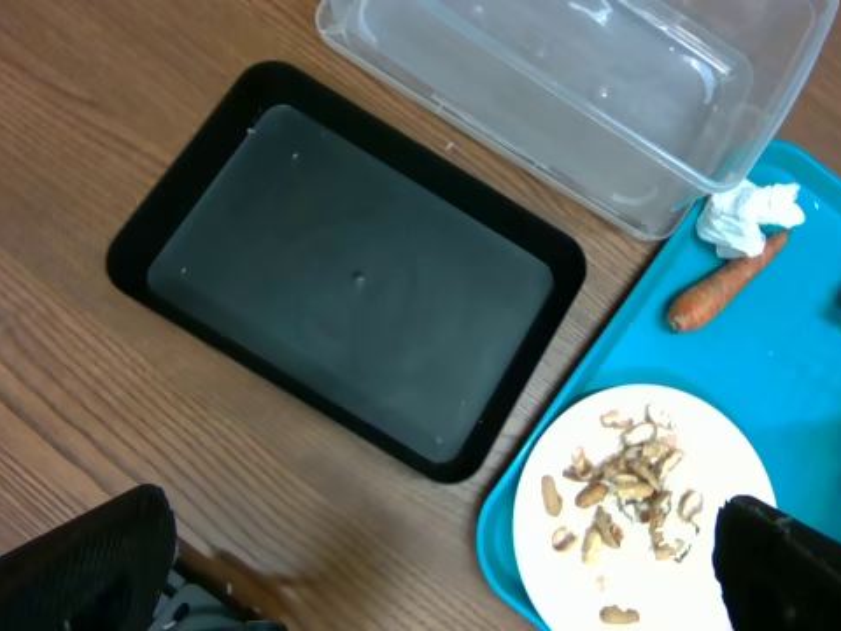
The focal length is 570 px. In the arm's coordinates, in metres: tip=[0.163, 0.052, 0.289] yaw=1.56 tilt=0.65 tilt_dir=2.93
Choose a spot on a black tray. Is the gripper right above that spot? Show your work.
Black tray: pixel (314, 244)
Where the gripper would land: (379, 445)
Offset right in the picture ≈ -0.048 m
Offset up in the picture ≈ 0.137 m
Picture right, in the arm's axes = (cos(yaw), sin(yaw)) = (cos(1.56), sin(1.56)) = (0.011, 1.000)
Picture up, in the arm's axes = (-sin(yaw), cos(yaw)) = (-1.000, 0.011)
Move = offset right · picture right + offset up · picture up = -0.048 · (0.011, 1.000) + 0.137 · (-1.000, 0.011) = (-0.138, -0.046) m
New position = tip + move = (0.163, 0.052) + (-0.138, -0.046) = (0.025, 0.006) m
Distance to move = √((-0.138)² + (-0.046)²) = 0.145 m
Lined up (within 0.02 m)? 0.145 ≥ 0.02, so no
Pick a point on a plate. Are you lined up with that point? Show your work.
Plate: pixel (673, 589)
Where the gripper would land: (379, 445)
Offset right in the picture ≈ 0.200 m
Offset up in the picture ≈ -0.096 m
Picture right, in the arm's axes = (cos(yaw), sin(yaw)) = (cos(1.56), sin(1.56)) = (0.011, 1.000)
Picture up, in the arm's axes = (-sin(yaw), cos(yaw)) = (-1.000, 0.011)
Move = offset right · picture right + offset up · picture up = 0.200 · (0.011, 1.000) + (-0.096) · (-1.000, 0.011) = (0.098, 0.199) m
New position = tip + move = (0.163, 0.052) + (0.098, 0.199) = (0.261, 0.251) m
Distance to move = √(0.098² + 0.199²) = 0.222 m
Lined up (within 0.02 m)? 0.222 ≥ 0.02, so no
